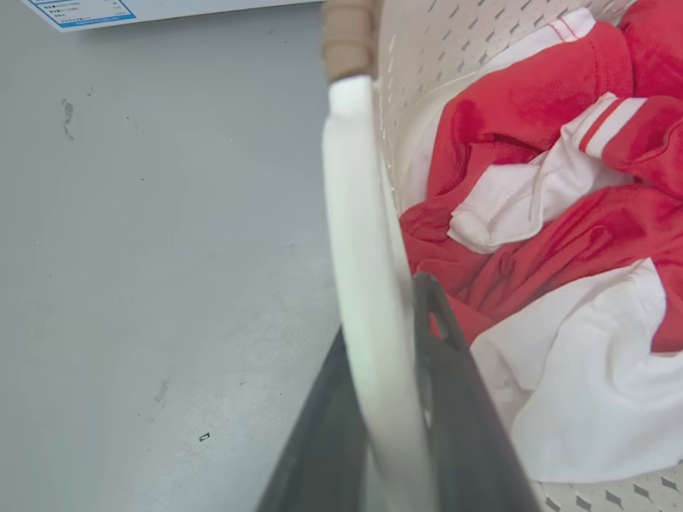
How much distance lies between the point at (170, 279) and the point at (114, 275), point to point (centimetres)? 5.6 cm.
So how far away from us is the point at (32, 409) in this picture (centimetres)? 44.6 cm.
Is the point at (10, 142) less than 88 cm out from the lens? Yes.
How far is the point at (216, 39) from where the picture was taken (centimetres)? 44.8 cm.
What's the z-distance of the point at (12, 69) from the camera (centimetres)? 45.6 cm.
